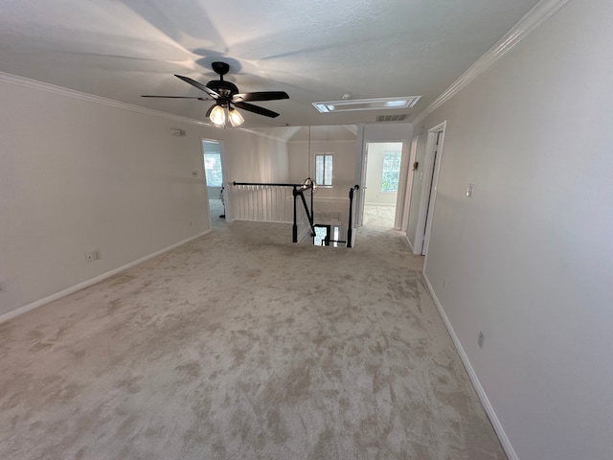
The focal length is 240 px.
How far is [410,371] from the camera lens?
1.86 meters

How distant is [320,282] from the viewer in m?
3.26

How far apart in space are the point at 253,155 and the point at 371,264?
5.28 meters

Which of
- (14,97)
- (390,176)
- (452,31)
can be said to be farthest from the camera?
(390,176)

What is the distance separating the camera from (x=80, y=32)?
1.55 m

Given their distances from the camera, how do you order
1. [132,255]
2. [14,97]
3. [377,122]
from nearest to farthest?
[14,97], [132,255], [377,122]

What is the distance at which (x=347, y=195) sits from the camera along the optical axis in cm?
1012

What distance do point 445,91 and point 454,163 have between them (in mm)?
956

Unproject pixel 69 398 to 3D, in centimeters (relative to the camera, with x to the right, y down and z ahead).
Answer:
(-159, 113, 164)

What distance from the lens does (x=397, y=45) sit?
1.74 metres

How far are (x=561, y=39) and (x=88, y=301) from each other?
4368 mm

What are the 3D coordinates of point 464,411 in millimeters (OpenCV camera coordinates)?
(1011, 1164, 1568)

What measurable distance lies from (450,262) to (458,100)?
1.66m

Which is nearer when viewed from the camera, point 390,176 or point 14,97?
point 14,97

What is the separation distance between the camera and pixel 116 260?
3479 millimetres

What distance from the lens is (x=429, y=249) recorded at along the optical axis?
10.5 ft

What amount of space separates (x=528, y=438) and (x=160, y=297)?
327 cm

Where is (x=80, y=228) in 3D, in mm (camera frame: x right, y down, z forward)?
(-2776, -18, 3010)

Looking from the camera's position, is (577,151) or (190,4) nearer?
(577,151)

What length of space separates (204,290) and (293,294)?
3.64 feet

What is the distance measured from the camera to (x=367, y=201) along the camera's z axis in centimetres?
921

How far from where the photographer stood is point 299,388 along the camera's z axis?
1726 millimetres
